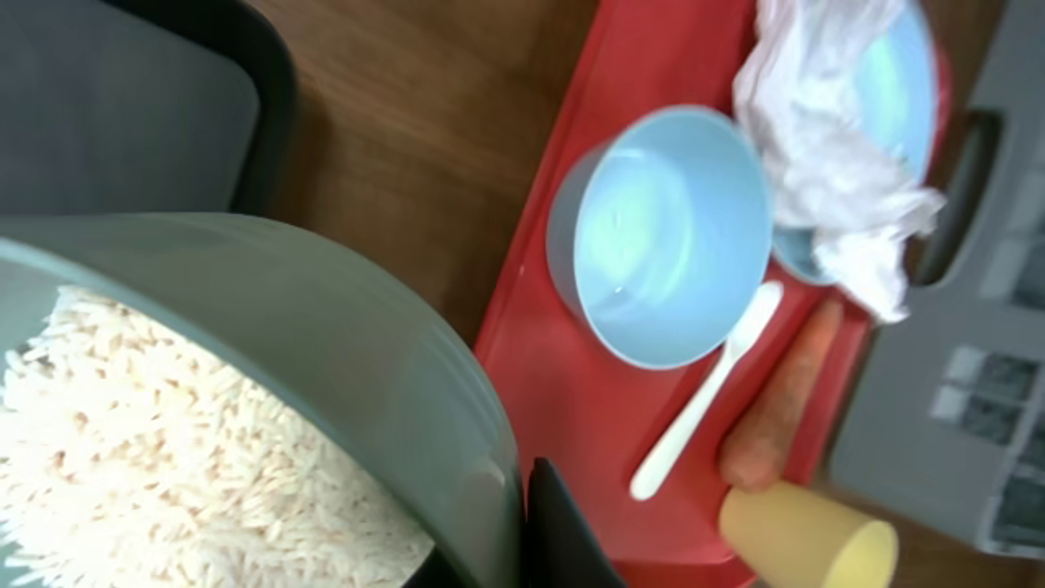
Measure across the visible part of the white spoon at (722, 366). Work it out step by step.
Real size ≈ 16.2 cm
Opposite edges: (634, 499), (778, 283)
Size in pixels = sqrt((778 - 634)^2 + (499 - 283)^2) = 260 px
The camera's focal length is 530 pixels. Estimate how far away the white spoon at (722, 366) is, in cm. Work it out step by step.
Distance from the camera = focal length * real size / size in pixels = 530 * 16.2 / 260 = 33.0 cm
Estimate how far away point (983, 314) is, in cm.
37.6
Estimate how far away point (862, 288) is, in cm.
34.4
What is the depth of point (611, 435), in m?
0.308
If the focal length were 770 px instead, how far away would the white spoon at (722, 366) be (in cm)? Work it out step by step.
Distance from the camera = focal length * real size / size in pixels = 770 * 16.2 / 260 = 48.0 cm
